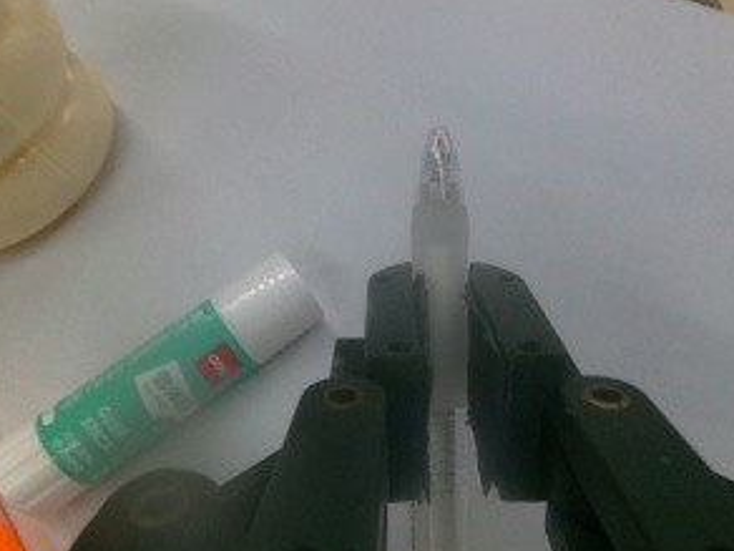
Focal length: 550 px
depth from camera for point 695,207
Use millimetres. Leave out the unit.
182
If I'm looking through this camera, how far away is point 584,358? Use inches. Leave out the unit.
6.4
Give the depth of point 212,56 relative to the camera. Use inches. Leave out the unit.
9.9
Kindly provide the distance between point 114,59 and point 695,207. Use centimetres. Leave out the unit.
25.5
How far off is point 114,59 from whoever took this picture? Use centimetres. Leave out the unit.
25.9
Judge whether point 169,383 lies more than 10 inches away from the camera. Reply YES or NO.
NO.
